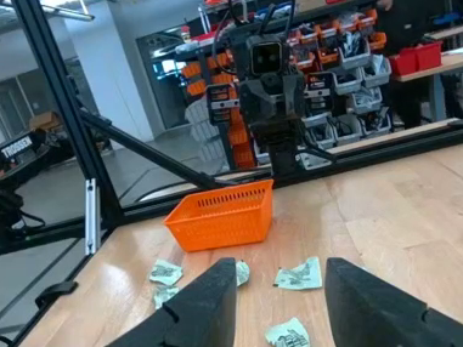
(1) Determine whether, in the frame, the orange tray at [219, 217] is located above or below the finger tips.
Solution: above
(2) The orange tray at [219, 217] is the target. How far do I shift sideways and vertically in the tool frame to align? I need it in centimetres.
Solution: left: 4.3 centimetres, down: 14.5 centimetres
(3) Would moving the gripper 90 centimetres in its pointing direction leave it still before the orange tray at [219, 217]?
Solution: nope
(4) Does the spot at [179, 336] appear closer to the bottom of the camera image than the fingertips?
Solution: yep
